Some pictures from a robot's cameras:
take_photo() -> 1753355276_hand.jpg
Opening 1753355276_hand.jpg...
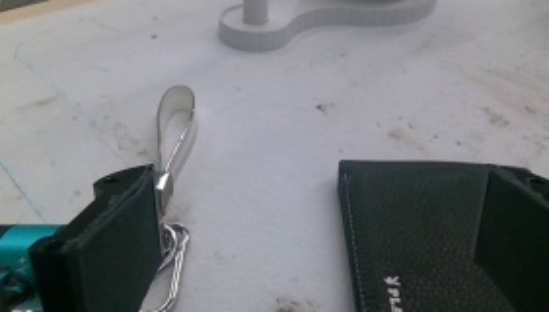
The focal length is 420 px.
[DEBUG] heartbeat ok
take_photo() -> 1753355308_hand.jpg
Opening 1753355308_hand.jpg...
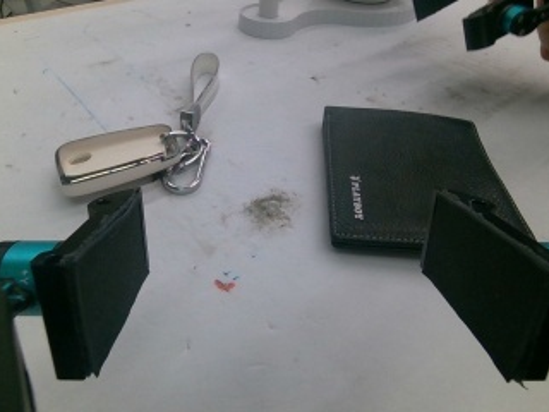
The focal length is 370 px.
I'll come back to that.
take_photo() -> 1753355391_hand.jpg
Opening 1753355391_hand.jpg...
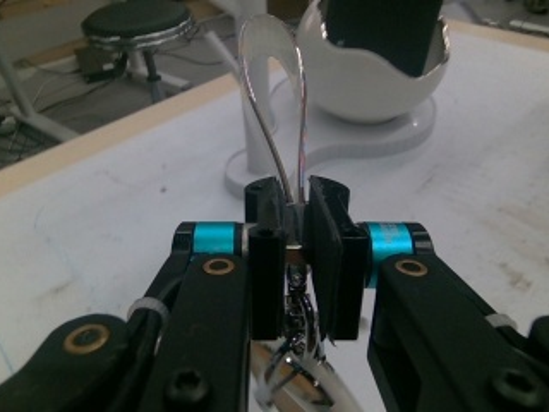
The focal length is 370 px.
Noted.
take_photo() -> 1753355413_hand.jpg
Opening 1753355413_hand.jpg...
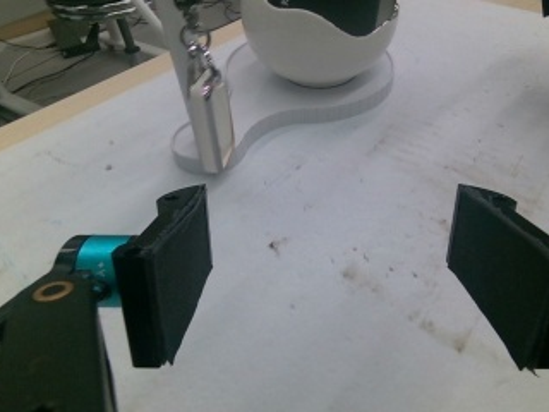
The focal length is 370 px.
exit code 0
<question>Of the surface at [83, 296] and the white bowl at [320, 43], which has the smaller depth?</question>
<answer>the surface at [83, 296]</answer>
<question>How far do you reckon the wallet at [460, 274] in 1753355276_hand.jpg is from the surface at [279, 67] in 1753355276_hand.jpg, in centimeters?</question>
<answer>around 19.9 cm</answer>
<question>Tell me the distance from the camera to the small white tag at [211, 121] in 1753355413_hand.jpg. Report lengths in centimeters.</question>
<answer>around 25.6 cm</answer>
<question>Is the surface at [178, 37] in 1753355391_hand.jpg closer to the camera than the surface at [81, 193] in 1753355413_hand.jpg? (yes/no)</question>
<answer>no</answer>
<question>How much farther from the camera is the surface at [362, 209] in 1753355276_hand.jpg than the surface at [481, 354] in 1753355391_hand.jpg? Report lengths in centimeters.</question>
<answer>14.0 cm</answer>
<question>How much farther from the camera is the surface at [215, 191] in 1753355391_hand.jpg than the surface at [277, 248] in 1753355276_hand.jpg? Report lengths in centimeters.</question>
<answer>11.2 cm</answer>
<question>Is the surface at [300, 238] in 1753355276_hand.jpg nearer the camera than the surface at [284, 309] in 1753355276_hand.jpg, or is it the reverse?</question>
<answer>the surface at [284, 309] in 1753355276_hand.jpg</answer>
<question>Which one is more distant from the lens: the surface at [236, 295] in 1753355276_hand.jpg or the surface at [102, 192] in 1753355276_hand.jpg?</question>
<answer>the surface at [236, 295] in 1753355276_hand.jpg</answer>
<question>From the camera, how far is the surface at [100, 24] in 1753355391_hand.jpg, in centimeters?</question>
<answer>around 99.6 cm</answer>
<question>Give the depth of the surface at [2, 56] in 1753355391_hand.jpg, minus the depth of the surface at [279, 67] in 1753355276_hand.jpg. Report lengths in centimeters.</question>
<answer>103.6 cm</answer>
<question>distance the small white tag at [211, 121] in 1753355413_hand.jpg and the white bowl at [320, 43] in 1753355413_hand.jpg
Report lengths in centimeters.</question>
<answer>around 10.3 cm</answer>
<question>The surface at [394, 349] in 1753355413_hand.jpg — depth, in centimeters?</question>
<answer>around 18.8 cm</answer>
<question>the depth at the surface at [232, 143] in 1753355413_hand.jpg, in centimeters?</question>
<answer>around 28.3 cm</answer>
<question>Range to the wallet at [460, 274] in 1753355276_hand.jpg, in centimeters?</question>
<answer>around 16.8 cm</answer>
